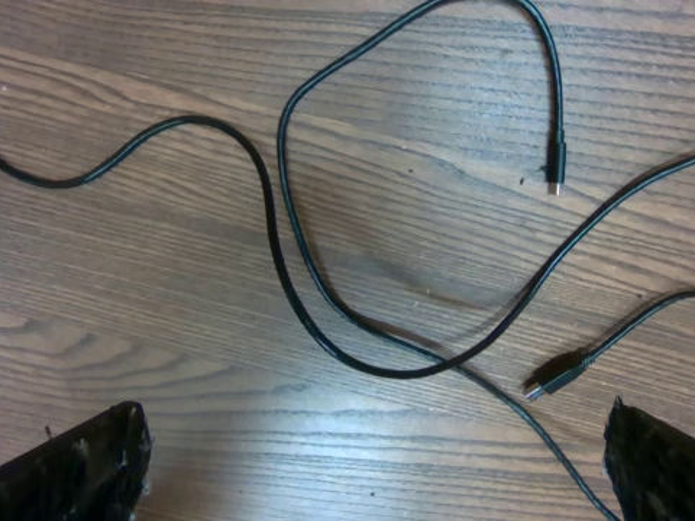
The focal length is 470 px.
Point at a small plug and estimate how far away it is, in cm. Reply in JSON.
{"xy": [559, 371], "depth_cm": 29.3}
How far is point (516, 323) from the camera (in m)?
0.293
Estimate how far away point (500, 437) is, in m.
0.312
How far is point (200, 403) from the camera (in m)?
0.312
